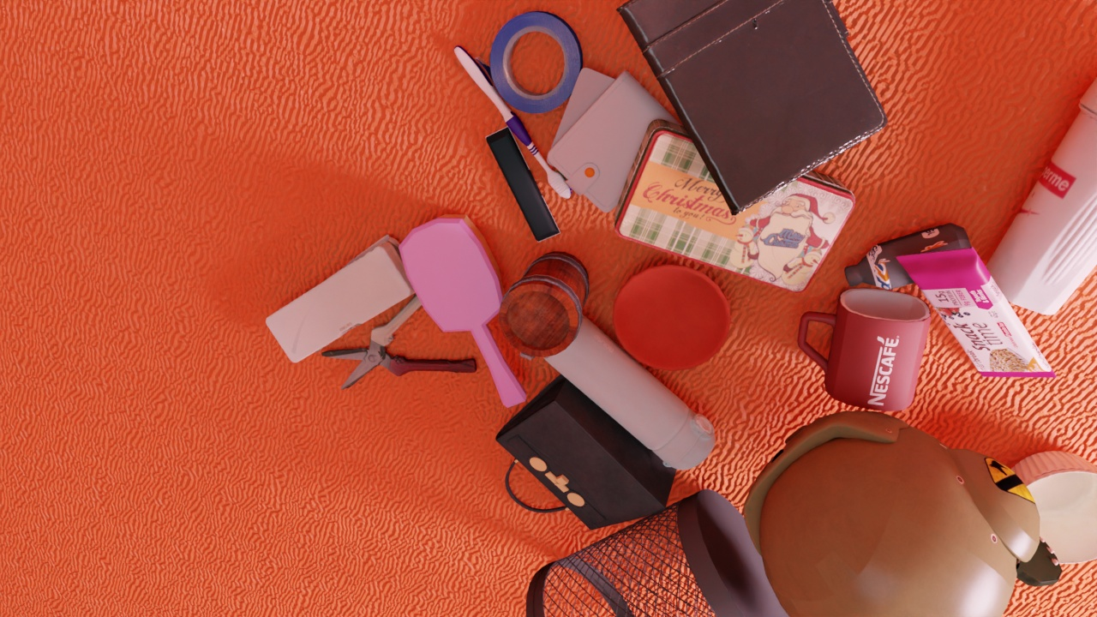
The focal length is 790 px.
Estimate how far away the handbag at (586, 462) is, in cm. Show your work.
Endpoints: (526, 404), (651, 515)
Physical size ~ 20.0 cm
Size in the image = sqrt((651 - 526)**2 + (515 - 404)**2) = 167 px
Distance = focal length * physical size / size in the image = 790 * 20.0 / 167 = 94.6 cm
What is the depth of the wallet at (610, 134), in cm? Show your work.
Endpoints: (655, 99), (572, 190)
Physical size ~ 12.1 cm
Size in the image = sqrt((655 - 572)**2 + (190 - 99)**2) = 123 px
Distance = focal length * physical size / size in the image = 790 * 12.1 / 123 = 77.7 cm
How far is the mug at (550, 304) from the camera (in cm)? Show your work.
Endpoints: (548, 252), (547, 357)
Physical size ~ 10.9 cm
Size in the image = sqrt((548 - 547)**2 + (357 - 252)**2) = 105 px
Distance = focal length * physical size / size in the image = 790 * 10.9 / 105 = 82.0 cm
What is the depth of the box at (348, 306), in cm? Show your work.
Endpoints: (278, 344), (401, 262)
Physical size ~ 17.0 cm
Size in the image = sqrt((401 - 278)**2 + (344 - 262)**2) = 148 px
Distance = focal length * physical size / size in the image = 790 * 17.0 / 148 = 90.7 cm
